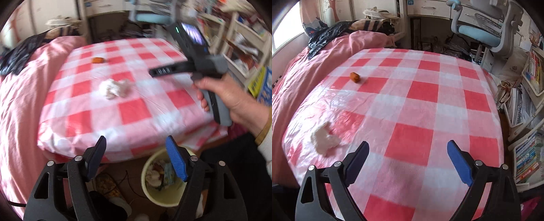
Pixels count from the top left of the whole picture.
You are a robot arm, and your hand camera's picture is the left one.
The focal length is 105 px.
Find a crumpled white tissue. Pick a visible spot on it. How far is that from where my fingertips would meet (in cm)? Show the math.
Where the fingertips would meet: pixel (134, 138), depth ≈ 13.1 cm
Crumpled white tissue: pixel (113, 87), depth ≈ 21.6 cm
Forward = object depth − fingertip depth = 21.6 − 13.1 = 8.5 cm
Right of the fingertips ≈ -4.5 cm
Down from the fingertips ≈ -8.3 cm
Straight-line distance = √(forward² + right² + down²) = √(8.5² + (-4.5)² + (-8.3)²) = 12.7 cm
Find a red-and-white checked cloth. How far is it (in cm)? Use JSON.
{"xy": [132, 110], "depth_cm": 20.4}
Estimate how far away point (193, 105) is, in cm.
20.8
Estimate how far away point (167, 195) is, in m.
0.344
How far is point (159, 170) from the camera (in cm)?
45.5
